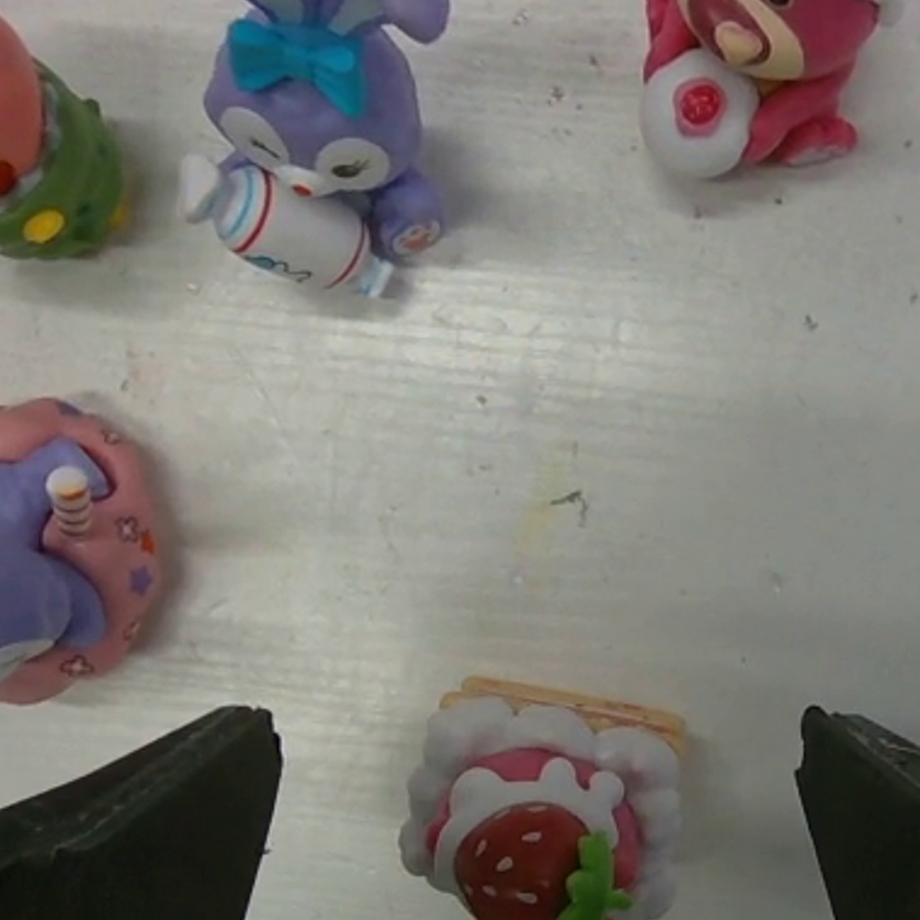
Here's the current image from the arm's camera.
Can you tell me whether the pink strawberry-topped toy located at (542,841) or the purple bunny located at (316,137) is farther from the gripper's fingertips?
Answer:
purple bunny
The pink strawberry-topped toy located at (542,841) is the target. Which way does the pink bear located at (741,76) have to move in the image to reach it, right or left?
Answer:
left
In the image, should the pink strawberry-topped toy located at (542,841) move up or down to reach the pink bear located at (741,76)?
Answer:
up
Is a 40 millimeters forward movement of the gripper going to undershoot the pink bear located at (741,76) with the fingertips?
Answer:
Yes
